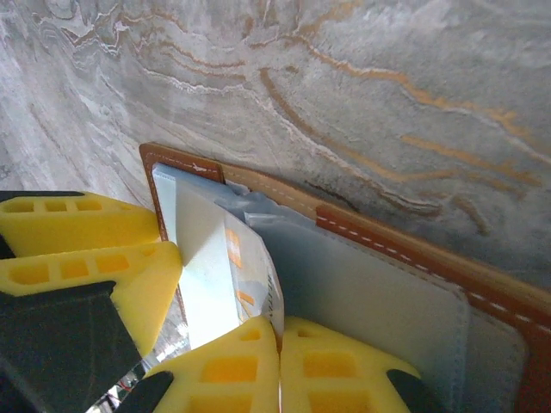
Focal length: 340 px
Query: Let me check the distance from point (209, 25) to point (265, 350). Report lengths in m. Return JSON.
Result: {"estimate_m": 0.083}
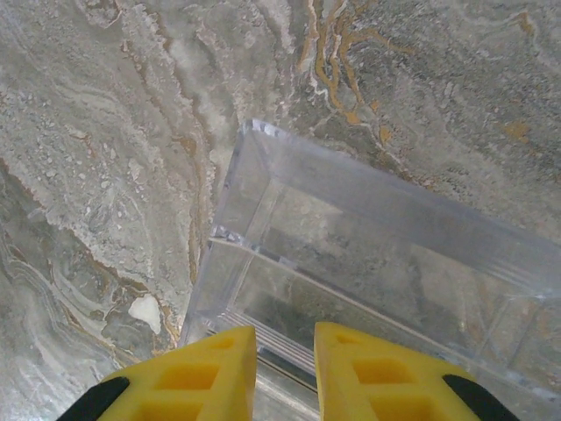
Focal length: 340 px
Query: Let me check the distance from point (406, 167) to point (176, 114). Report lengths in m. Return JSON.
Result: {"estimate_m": 0.111}
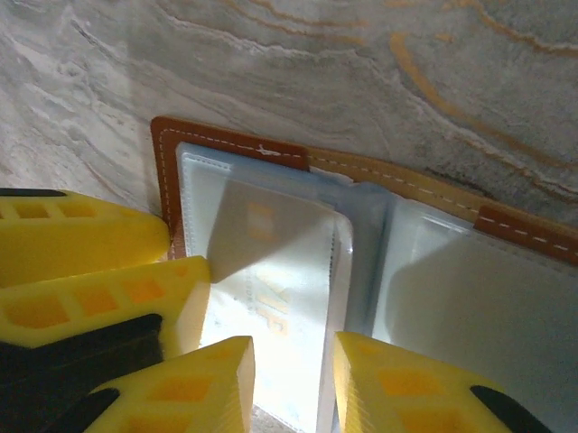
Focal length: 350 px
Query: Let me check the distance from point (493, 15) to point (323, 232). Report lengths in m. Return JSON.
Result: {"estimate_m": 0.055}
